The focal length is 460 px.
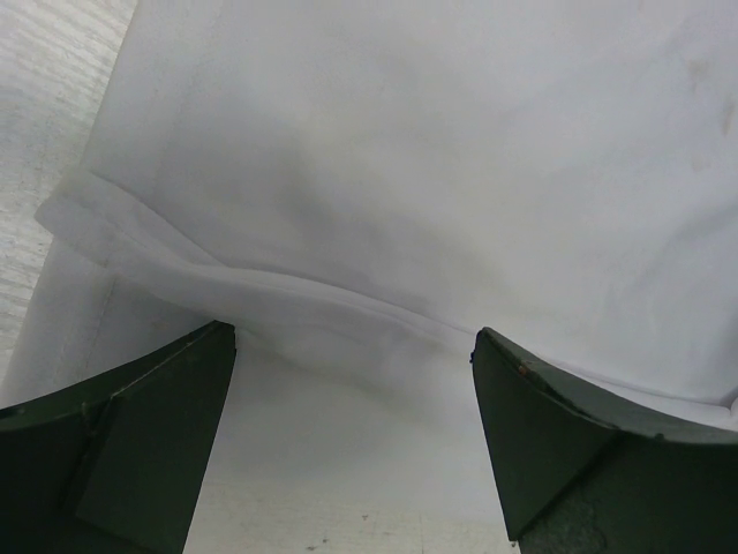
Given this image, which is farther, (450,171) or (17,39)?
(450,171)

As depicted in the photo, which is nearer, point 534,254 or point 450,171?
point 450,171

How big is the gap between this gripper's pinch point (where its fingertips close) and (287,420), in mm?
49

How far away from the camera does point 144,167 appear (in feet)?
0.430

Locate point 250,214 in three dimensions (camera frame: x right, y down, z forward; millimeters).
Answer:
(-37, -22, 146)

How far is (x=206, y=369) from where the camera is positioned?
125 millimetres

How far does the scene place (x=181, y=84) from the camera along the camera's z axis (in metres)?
0.128

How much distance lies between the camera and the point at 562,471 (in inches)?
3.11

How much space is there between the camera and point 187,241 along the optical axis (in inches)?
5.55

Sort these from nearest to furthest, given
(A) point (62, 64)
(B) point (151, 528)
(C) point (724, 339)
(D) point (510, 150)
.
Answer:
(B) point (151, 528), (A) point (62, 64), (D) point (510, 150), (C) point (724, 339)

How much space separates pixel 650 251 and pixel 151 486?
23.3 centimetres

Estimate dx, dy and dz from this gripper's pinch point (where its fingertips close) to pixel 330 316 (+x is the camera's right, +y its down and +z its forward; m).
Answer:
(-0.008, -0.004, 0.017)

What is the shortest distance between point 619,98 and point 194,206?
0.575ft

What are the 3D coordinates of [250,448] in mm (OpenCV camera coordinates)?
(-44, 62, 170)

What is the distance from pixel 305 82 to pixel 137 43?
1.85 inches

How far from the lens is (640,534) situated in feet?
0.200

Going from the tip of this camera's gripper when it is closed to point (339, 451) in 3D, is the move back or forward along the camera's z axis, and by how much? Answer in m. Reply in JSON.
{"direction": "forward", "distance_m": 0.036}

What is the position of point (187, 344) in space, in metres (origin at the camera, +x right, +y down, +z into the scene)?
(-0.047, 0.016, 0.119)

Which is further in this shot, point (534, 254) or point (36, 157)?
point (534, 254)

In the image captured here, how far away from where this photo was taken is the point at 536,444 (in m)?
0.091

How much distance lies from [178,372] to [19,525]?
0.046m

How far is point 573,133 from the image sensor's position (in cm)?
18.5

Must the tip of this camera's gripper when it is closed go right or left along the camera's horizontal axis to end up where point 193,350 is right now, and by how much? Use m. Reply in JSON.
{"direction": "left", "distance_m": 0.040}

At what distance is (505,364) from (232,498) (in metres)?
0.122

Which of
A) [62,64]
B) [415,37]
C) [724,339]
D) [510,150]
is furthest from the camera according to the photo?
[724,339]

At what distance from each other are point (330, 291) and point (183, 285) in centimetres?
4.9

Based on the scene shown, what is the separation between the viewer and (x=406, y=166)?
16.1 cm
